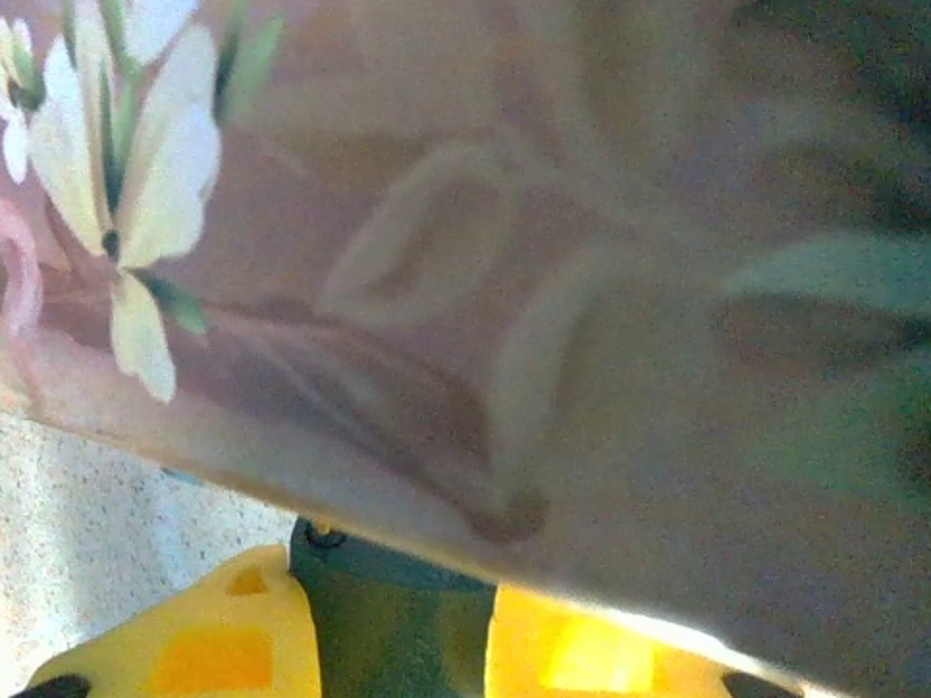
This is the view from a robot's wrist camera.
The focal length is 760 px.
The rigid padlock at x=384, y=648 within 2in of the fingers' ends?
yes
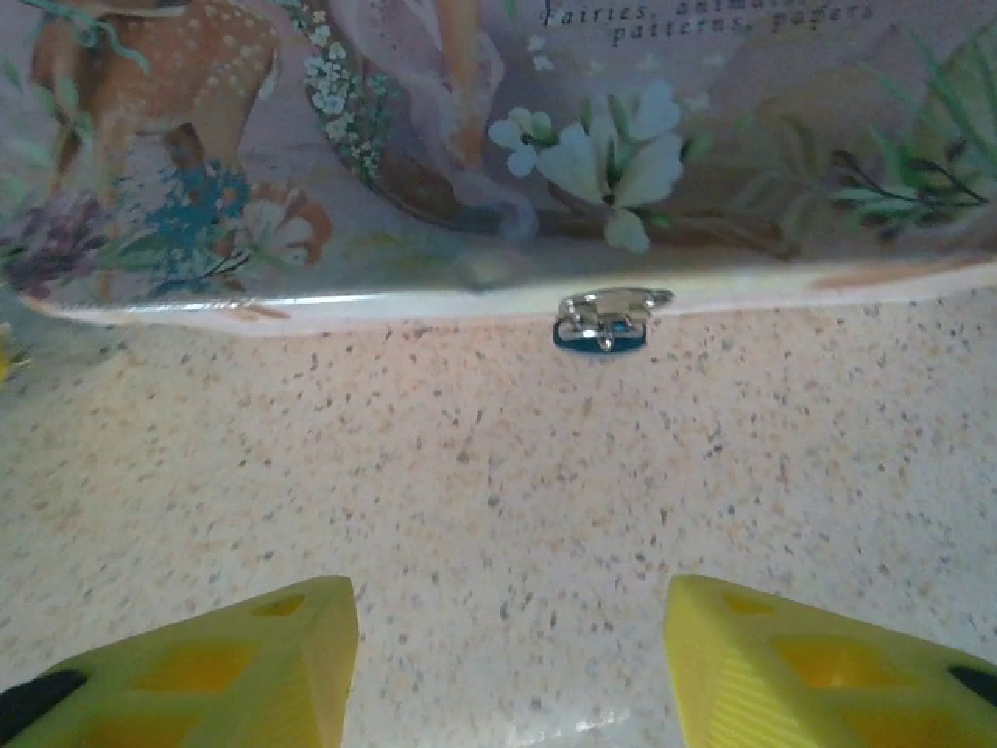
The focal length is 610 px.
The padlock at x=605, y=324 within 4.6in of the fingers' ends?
yes
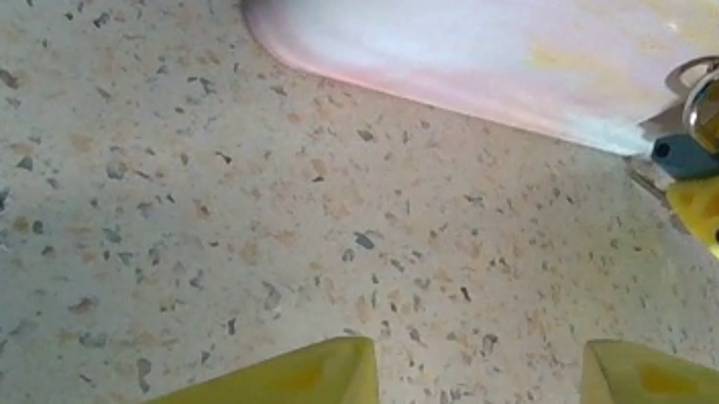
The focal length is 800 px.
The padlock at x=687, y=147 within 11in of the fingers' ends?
yes
